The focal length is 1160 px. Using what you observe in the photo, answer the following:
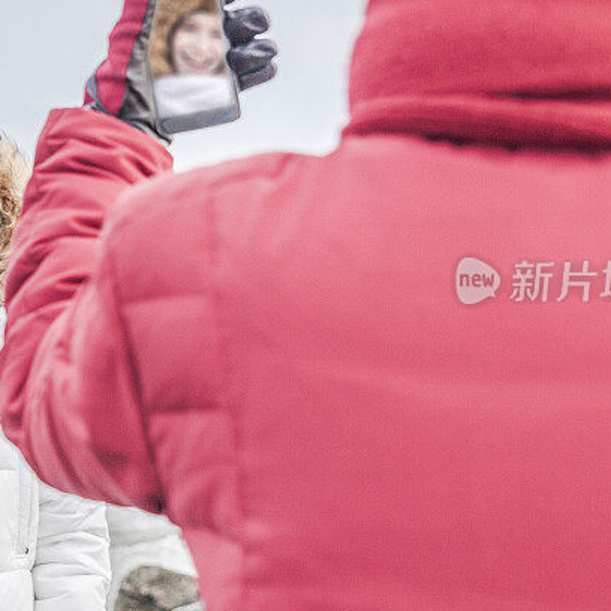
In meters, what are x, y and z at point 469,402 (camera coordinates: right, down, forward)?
(0.14, 0.08, 1.00)

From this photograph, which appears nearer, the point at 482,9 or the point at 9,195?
the point at 482,9

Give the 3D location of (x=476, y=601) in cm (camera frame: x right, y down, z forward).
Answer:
(14, 25, 102)

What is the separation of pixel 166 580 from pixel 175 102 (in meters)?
5.94

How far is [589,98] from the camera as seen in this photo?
102cm

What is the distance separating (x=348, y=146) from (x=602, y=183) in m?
0.23

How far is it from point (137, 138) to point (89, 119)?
0.20 feet

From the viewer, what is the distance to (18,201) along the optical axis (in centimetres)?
289

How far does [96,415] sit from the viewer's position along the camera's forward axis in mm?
1109

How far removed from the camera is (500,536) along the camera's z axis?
39.6 inches

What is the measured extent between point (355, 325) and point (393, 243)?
0.26ft

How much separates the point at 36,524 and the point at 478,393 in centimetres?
187

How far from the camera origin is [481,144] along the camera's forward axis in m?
1.05

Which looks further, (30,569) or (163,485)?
(30,569)

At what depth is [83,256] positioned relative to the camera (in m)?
1.24

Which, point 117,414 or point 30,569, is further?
point 30,569

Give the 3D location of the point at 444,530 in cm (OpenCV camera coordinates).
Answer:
(12, 19, 101)

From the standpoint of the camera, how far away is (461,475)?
39.5 inches

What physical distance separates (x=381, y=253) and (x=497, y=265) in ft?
0.32

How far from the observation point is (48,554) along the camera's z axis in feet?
8.76

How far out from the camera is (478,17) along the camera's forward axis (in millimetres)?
1017
